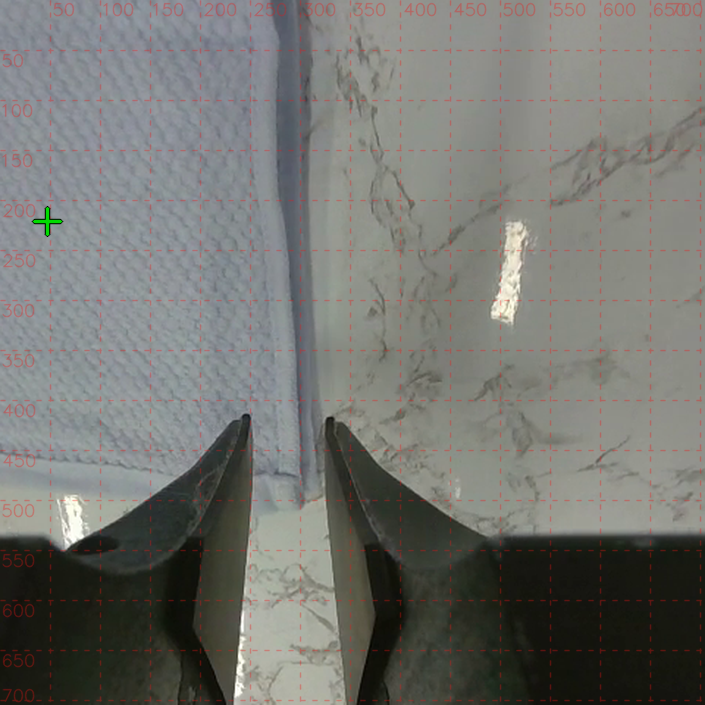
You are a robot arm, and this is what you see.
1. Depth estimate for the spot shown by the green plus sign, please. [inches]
7.2 inches.
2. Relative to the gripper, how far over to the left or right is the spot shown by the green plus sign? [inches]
3.0 inches to the left.
